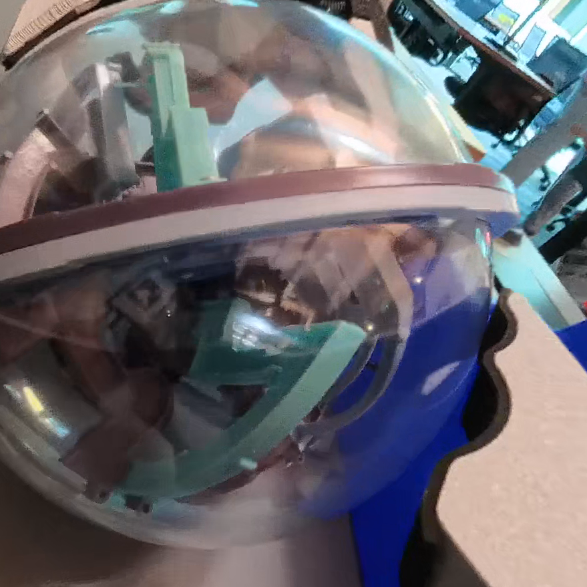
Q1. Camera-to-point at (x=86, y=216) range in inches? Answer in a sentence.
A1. The distance from the camera to the point at (x=86, y=216) is 3.3 in.

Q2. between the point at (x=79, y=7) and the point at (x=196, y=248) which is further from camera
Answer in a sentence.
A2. Comparing how far the point at (x=79, y=7) and the point at (x=196, y=248) are from the camera, the farther is the point at (x=79, y=7).

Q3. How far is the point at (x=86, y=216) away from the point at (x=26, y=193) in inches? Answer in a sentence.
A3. Going straight from the point at (x=86, y=216) to the point at (x=26, y=193) covers 1.4 in.

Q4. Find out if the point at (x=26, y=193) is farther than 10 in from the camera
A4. no

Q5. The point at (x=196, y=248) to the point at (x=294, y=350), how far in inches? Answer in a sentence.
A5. The actual distance between the point at (x=196, y=248) and the point at (x=294, y=350) is close to 1.1 in.

